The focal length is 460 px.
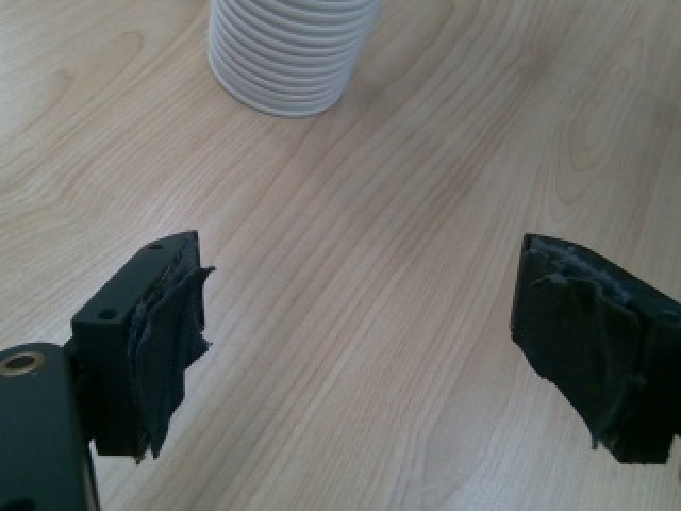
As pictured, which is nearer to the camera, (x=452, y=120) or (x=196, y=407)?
(x=196, y=407)

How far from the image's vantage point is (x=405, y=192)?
8.84 inches

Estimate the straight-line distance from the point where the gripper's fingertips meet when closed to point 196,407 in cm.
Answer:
8.4

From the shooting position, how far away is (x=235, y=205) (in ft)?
0.635

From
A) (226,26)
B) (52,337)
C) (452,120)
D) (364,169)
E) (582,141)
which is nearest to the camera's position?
(52,337)

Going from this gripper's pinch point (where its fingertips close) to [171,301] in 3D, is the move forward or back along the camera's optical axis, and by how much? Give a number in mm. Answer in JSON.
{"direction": "back", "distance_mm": 28}

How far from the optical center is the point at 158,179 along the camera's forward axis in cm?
18.8

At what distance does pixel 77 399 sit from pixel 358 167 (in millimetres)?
177

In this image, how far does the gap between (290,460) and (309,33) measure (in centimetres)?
16.2

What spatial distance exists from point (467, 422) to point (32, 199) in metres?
0.188

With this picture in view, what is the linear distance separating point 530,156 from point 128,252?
0.705ft

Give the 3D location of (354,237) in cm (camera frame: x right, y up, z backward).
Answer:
(0.6, 0.8, -20.4)

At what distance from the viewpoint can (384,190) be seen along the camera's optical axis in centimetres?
22.2

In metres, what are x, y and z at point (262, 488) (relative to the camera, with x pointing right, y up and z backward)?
(-0.026, -0.076, -0.150)

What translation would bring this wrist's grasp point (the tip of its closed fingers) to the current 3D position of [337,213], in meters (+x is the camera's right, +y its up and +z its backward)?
(-0.005, 0.020, -0.095)

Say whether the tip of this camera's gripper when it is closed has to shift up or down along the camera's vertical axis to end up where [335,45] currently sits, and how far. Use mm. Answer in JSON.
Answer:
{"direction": "up", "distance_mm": 90}

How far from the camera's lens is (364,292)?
19.4 cm

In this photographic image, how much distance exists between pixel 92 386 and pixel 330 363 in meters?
0.114

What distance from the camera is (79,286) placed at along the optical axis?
0.160m

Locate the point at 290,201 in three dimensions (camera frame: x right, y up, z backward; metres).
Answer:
(-0.022, 0.024, -0.203)

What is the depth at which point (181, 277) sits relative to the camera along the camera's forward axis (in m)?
0.092

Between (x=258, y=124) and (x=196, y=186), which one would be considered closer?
(x=196, y=186)

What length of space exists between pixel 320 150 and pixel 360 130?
0.087 feet

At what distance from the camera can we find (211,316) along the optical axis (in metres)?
0.170

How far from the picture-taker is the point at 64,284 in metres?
0.159

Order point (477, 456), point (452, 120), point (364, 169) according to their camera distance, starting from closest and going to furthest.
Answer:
1. point (477, 456)
2. point (364, 169)
3. point (452, 120)
